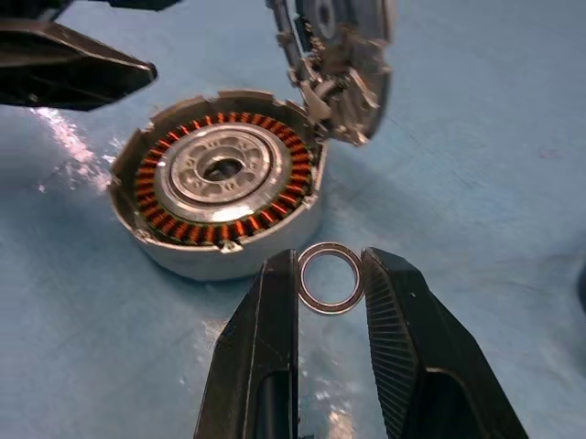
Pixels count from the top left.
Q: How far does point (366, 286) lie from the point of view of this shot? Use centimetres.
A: It's 9.6 centimetres away.
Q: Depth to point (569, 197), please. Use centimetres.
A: About 16.6 centimetres from the camera.
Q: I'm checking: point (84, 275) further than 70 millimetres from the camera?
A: yes
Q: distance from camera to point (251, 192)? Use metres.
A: Roughly 0.154 metres from the viewpoint.
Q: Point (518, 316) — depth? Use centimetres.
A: Close to 13.7 centimetres.
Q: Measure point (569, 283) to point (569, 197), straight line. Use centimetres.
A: approx 4.7 centimetres
